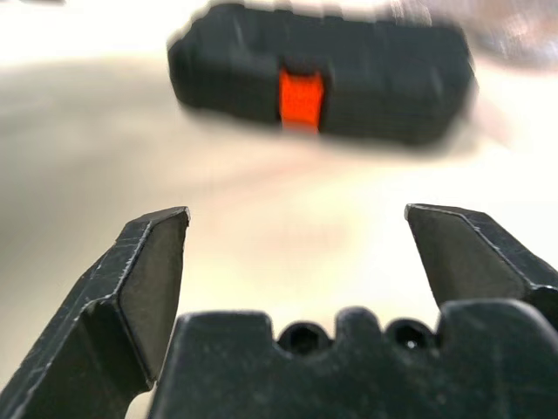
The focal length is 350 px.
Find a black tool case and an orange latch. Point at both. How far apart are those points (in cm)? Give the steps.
Black tool case: pixel (398, 78), depth ≈ 21.7 cm
Orange latch: pixel (301, 92), depth ≈ 22.5 cm
Gap in the image plane ≈ 6.1 cm
Depth gap = 22.5 - 21.7 = 0.8 cm
Straight-line distance = sqrt(gap in the image plane^2 + depth gap^2) = sqrt(6.1^2 + 0.8^2) = 6.2 cm
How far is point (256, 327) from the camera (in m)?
0.051
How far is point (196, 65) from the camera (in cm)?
24.0
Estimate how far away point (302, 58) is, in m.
0.224
